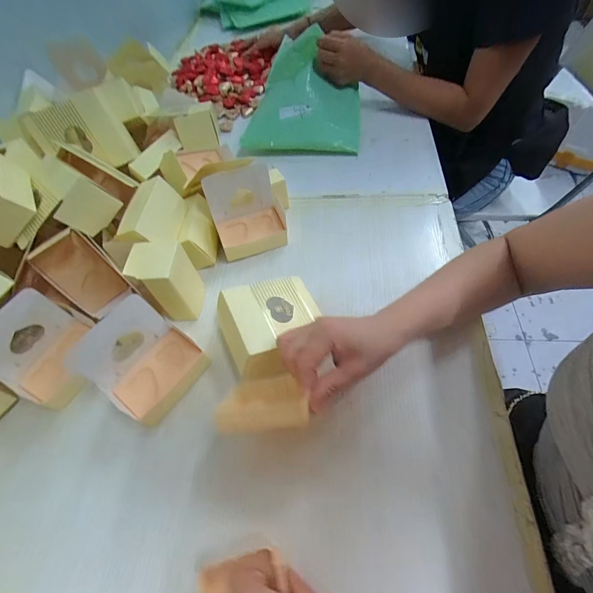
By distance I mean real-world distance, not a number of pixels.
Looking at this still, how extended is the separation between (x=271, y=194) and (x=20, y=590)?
20.49 inches

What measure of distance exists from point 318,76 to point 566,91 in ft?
4.491

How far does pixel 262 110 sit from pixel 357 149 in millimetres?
197

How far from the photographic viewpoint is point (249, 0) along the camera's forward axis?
3.730ft

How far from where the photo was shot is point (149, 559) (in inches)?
11.94

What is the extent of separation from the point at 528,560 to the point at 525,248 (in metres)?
0.293

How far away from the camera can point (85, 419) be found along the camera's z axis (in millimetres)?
371

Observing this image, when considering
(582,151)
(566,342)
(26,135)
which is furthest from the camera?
(582,151)

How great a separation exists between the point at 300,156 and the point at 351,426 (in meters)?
0.508

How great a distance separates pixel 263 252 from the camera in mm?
489

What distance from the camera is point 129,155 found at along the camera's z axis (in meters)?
0.488

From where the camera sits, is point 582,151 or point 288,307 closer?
point 288,307

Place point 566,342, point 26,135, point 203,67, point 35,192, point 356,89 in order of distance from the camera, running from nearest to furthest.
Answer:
point 35,192 < point 26,135 < point 356,89 < point 203,67 < point 566,342

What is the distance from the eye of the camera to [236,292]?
15.14 inches

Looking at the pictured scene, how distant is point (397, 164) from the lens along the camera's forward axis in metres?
0.578

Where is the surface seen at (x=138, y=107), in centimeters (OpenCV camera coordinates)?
(-26.6, -31.8, 53.6)

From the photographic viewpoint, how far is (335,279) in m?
0.470

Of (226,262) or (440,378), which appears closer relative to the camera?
(440,378)

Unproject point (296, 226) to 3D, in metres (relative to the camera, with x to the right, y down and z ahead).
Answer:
(0.000, -0.111, 0.505)

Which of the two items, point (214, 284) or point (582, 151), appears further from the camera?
point (582, 151)

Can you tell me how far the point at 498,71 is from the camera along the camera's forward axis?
0.581 meters

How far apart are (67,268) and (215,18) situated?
47.11 inches

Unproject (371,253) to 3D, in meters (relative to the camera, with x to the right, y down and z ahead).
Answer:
(0.114, -0.066, 0.484)
